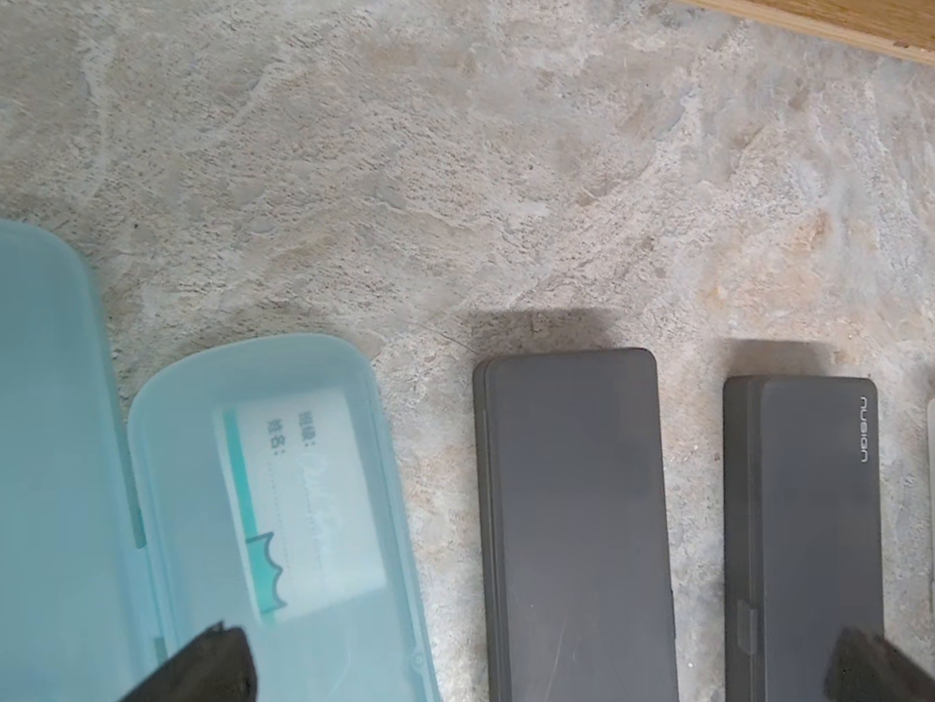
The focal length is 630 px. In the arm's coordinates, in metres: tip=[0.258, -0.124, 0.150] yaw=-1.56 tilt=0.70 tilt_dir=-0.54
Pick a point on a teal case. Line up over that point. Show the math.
Teal case: pixel (2, 572)
Spot straight below the gripper: (393, 498)
Offset right in the picture ≈ -0.103 m
Offset up in the picture ≈ -0.010 m
Picture right, in the arm's axes = (cos(yaw), sin(yaw)) = (cos(-1.56), sin(-1.56)) = (0.011, -1.000)
Picture up, in the arm's axes = (-sin(yaw), cos(yaw)) = (1.000, 0.011)
Move = offset right · picture right + offset up · picture up = -0.103 · (0.011, -1.000) + (-0.010) · (1.000, 0.011) = (-0.011, 0.103) m
Target = tip + move = (0.258, -0.124) + (-0.011, 0.103) = (0.247, -0.021) m
Distance to move = √((-0.011)² + 0.103²) = 0.104 m
Already lined up (within 0.02 m)? 0.104 ≥ 0.02, so no
